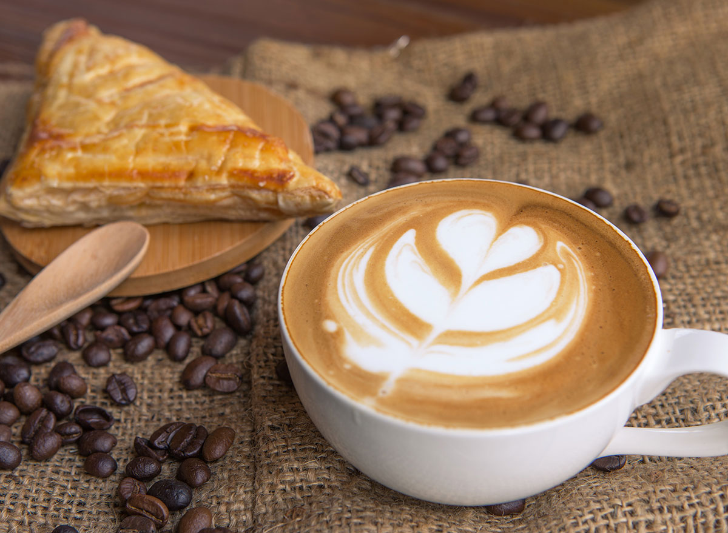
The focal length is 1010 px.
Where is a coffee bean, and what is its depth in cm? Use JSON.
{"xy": [171, 493], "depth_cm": 28.7}
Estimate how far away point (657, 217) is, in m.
0.39
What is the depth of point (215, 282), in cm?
36.8
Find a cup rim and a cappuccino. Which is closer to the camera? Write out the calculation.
Cup rim: at (477, 431), depth ≈ 23.3 cm
Cappuccino: at (470, 305), depth ≈ 26.0 cm
Comparison: 23.3 < 26.0
Closer to the camera: cup rim
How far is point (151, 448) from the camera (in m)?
0.30
